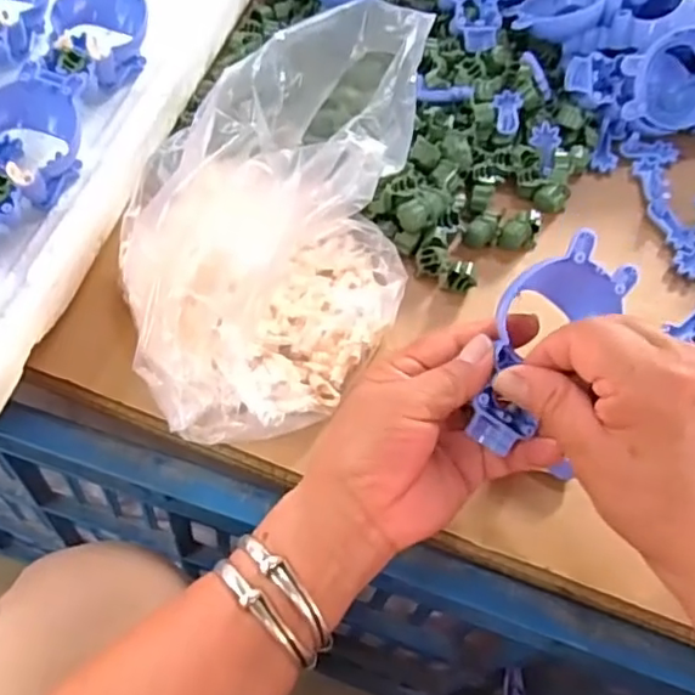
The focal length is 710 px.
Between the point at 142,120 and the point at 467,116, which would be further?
the point at 467,116

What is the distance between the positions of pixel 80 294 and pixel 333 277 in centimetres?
14.9

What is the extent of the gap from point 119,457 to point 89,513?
0.18 m

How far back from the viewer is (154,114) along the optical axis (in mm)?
444

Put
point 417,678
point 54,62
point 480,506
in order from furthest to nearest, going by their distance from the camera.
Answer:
1. point 417,678
2. point 54,62
3. point 480,506

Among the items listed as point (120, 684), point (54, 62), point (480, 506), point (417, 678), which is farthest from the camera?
point (417, 678)

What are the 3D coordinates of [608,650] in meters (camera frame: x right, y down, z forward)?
(0.130, 0.152, 0.356)

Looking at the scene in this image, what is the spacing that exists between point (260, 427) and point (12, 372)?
5.18 inches

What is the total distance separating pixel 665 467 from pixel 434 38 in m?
0.38

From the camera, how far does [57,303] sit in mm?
375

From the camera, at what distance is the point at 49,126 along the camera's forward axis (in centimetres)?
39.2

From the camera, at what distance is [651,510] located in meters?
0.27

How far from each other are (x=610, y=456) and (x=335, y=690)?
0.54m

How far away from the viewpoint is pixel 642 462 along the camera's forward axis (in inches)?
10.49

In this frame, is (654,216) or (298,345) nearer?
(298,345)

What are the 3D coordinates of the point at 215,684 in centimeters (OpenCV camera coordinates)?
(-5.3, 13.7, 27.4)

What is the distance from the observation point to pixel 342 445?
31.4cm

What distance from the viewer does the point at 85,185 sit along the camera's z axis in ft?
1.34

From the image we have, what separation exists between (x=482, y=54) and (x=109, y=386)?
0.35 m

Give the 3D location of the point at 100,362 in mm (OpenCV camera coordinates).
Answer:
(-139, 9, 387)

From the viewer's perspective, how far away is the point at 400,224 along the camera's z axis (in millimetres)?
443

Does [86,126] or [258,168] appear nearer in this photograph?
[258,168]

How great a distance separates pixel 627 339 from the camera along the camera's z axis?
10.93 inches
